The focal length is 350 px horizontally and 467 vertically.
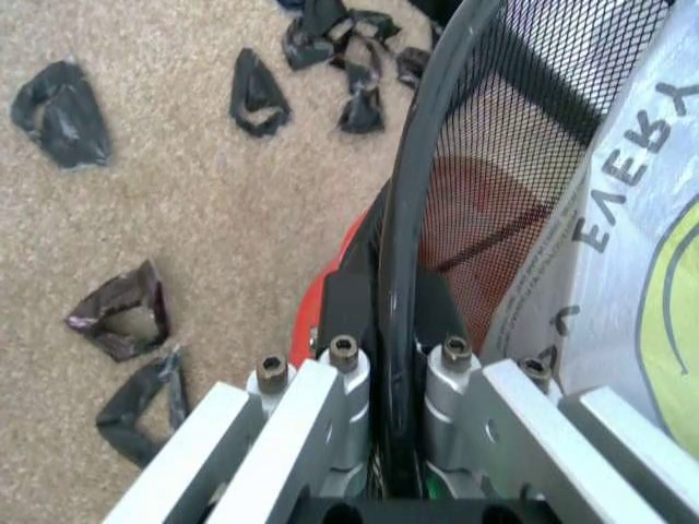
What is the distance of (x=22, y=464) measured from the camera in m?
0.25

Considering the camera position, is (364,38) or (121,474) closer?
(121,474)

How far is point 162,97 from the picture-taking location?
12.89 inches

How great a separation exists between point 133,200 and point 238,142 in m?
0.10

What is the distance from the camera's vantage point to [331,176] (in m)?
0.39

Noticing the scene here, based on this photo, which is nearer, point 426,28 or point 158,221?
point 158,221

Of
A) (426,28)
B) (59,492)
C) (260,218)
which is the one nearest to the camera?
(59,492)

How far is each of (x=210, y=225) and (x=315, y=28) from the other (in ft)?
0.67

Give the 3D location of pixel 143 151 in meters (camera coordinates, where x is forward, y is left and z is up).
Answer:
(0.316, 0.184, 0.076)

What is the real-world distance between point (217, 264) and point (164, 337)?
65mm

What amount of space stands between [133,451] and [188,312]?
0.09m

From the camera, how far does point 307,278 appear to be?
361mm

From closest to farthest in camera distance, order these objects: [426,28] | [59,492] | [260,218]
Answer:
[59,492]
[260,218]
[426,28]

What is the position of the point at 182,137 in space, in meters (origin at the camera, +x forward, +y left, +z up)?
(0.331, 0.155, 0.090)

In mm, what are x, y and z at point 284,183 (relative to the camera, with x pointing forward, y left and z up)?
(364, 65, 62)

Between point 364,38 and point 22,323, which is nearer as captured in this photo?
point 22,323

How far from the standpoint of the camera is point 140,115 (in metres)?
0.32

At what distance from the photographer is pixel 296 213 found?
36.6cm

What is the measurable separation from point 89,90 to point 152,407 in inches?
8.34

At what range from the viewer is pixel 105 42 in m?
0.31

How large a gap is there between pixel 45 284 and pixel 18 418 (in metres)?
0.07

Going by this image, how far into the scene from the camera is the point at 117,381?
0.948 feet

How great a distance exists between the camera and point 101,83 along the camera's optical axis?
0.31 m
